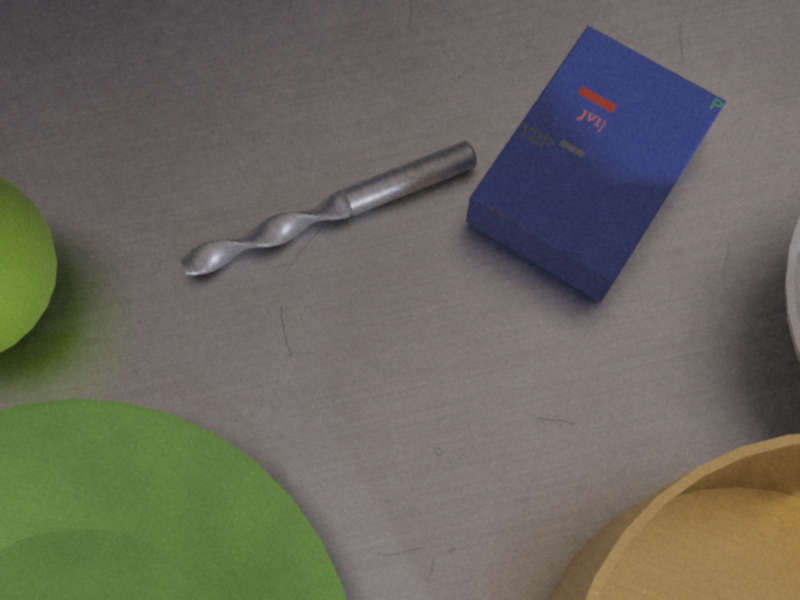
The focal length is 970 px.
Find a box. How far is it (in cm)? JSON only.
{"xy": [593, 162], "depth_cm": 38.8}
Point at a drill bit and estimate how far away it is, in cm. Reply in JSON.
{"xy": [336, 206], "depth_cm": 40.3}
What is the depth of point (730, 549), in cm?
36.5
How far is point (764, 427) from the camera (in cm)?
38.3
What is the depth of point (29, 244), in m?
0.354
